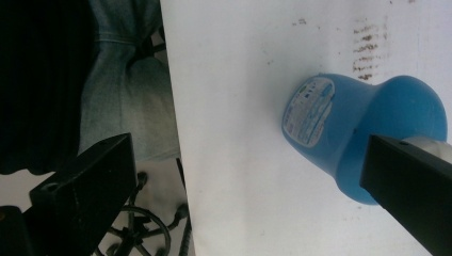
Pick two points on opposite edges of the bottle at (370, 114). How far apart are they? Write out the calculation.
True size: about 8.1 cm
Edges: (319, 166), (409, 77)
Size in the image = sqrt((409 - 319)^2 + (166 - 77)^2) = 127 px
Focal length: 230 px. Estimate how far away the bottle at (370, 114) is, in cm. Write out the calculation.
Depth = focal length * true size / size in the image = 230 * 8.1 / 127 = 14.7 cm
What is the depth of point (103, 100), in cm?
36.7
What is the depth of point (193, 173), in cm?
31.0
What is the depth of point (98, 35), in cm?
35.6
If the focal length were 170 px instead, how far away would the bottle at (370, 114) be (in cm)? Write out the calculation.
Depth = focal length * true size / size in the image = 170 * 8.1 / 127 = 10.8 cm
